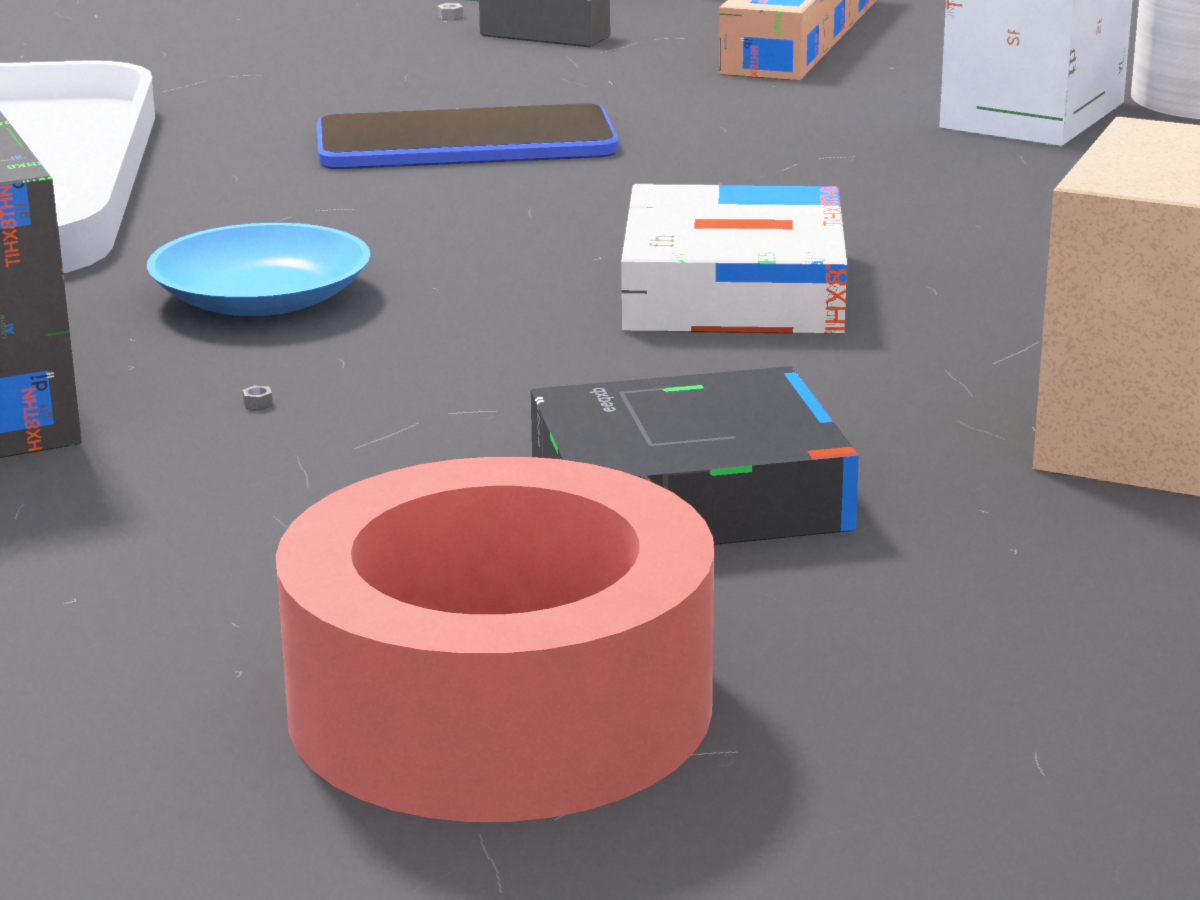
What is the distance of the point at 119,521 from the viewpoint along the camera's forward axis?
0.737 metres

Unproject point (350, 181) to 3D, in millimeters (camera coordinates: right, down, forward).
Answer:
(-114, -123, 1060)

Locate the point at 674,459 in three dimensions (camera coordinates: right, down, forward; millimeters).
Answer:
(23, 3, 711)

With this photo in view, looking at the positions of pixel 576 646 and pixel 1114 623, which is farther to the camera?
pixel 1114 623

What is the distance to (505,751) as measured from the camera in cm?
56.9

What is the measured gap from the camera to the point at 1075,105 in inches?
43.47

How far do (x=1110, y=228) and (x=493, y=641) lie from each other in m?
0.271

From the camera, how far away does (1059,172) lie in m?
1.064

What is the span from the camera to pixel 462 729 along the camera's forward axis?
0.567 m

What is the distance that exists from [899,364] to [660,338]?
0.092 meters

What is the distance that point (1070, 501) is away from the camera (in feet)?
2.441

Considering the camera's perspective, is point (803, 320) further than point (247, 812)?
Yes

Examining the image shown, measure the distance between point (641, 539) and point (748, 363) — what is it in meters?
0.251

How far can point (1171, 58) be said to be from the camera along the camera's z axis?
3.736 ft

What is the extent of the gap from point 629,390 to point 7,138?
23.1 cm

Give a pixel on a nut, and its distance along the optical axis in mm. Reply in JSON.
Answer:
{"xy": [257, 397], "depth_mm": 816}

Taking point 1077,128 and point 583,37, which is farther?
point 583,37

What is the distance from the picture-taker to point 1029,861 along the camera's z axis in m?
0.560
